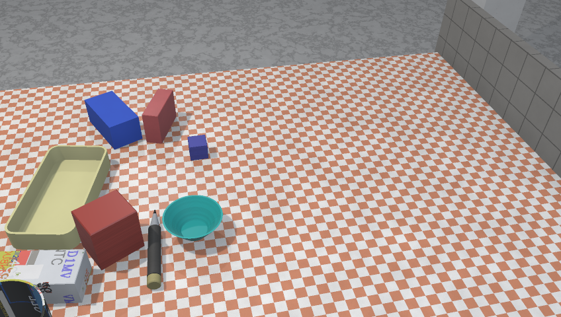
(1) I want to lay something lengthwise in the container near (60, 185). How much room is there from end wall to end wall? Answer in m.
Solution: 0.187 metres
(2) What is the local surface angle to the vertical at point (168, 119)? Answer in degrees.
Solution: 0 degrees
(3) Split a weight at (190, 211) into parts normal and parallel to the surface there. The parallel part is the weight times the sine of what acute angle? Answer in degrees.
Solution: 53 degrees
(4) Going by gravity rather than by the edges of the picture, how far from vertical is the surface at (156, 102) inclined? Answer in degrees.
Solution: 90 degrees
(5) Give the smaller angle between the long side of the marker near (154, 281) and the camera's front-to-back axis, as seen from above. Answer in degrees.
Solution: 12 degrees
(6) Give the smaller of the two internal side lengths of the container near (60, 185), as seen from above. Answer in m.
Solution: 0.088 metres
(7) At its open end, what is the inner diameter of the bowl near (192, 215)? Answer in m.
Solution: 0.080 metres
